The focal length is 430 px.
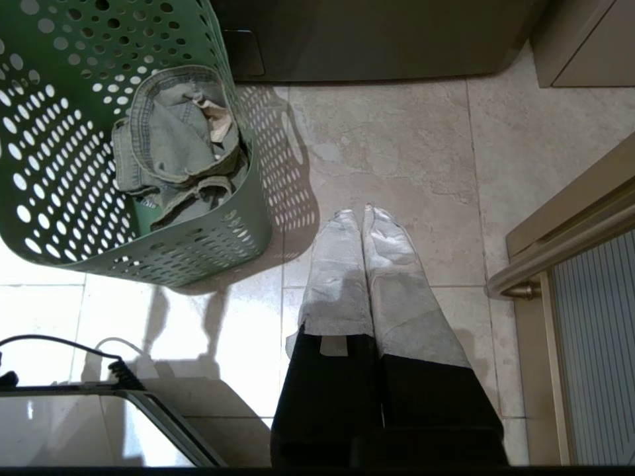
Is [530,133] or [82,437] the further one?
[530,133]

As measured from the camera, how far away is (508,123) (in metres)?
0.770

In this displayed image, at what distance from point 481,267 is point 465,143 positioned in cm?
22.9

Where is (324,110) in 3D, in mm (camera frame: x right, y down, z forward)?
(13, -239, 796)

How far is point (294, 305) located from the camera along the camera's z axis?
695 mm

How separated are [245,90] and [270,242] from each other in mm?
308

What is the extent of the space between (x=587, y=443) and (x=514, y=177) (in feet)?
1.410

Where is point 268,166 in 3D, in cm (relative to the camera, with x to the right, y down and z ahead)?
(-8.7, -12.9, 76.9)

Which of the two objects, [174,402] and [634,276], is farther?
[174,402]

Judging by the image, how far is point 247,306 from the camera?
2.287 ft

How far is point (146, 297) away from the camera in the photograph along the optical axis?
2.321 feet

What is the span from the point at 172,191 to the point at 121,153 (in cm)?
11.8

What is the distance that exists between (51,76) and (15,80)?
0.234 feet

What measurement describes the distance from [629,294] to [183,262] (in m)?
0.508

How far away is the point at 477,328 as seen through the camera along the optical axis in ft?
2.205

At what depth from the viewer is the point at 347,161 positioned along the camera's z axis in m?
0.764

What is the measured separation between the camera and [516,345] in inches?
26.06

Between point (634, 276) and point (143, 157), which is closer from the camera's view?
point (634, 276)

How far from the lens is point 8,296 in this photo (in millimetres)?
717

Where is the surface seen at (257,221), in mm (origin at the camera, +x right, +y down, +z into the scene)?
(-78, -21, 557)

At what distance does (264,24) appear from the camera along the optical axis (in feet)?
2.143
